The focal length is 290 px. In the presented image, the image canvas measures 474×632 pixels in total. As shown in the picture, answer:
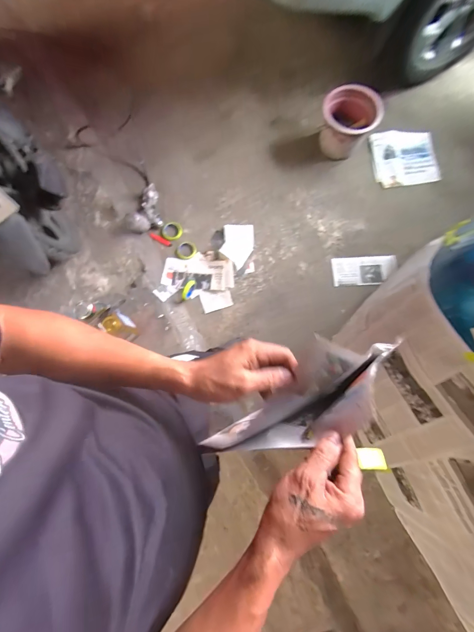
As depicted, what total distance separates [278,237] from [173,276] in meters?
0.560

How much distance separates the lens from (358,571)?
1.192 meters

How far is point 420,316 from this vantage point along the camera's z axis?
617mm

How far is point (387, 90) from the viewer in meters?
1.756

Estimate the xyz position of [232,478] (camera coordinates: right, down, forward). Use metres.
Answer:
(-0.017, 0.657, 1.176)

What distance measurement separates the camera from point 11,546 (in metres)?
0.159

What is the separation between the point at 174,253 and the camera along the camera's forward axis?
1.451 metres

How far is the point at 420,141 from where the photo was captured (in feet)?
5.114

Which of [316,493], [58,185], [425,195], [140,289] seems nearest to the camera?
[316,493]

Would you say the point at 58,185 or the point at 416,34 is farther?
the point at 416,34

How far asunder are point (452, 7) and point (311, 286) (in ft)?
5.133

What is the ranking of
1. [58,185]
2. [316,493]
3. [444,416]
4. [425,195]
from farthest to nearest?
[425,195] > [58,185] > [444,416] > [316,493]

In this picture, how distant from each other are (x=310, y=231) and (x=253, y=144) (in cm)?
57.3

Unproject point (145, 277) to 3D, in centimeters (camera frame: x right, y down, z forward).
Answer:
(-42.8, -18.0, 135.7)

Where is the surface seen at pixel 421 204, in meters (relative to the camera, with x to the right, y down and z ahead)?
(0.947, -0.574, 1.494)

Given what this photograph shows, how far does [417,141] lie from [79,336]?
1.934m

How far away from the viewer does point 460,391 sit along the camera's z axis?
552 millimetres

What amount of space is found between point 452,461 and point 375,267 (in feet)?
3.343

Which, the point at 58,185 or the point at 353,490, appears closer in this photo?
the point at 353,490

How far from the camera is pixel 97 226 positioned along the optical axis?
1.433m

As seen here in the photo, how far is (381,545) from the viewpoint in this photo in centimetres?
118.1

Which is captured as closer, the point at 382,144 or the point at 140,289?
the point at 140,289

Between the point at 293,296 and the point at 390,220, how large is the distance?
2.170 ft
